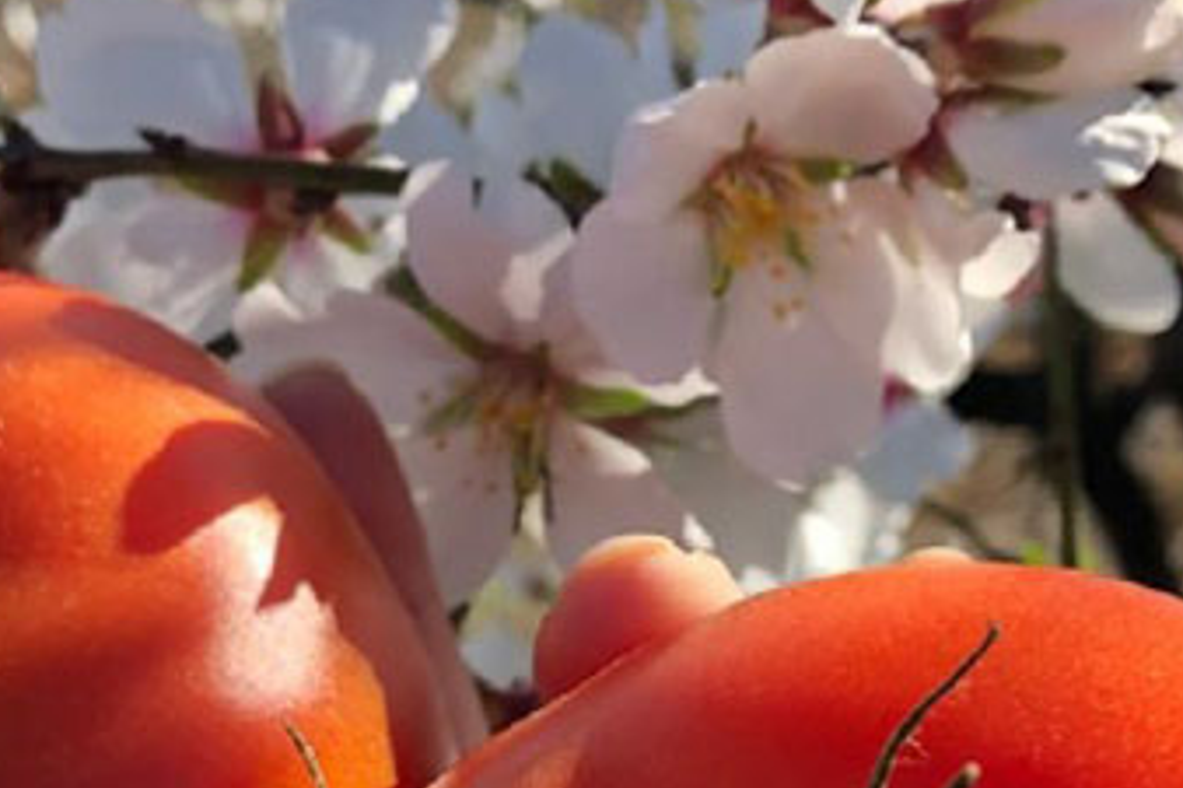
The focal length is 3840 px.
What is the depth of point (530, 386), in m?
0.349
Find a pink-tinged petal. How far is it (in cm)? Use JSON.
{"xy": [1058, 145], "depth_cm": 32.2}
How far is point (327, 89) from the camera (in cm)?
35.7
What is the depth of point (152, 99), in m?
0.353
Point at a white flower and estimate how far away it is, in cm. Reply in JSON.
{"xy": [761, 246], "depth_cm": 33.0}
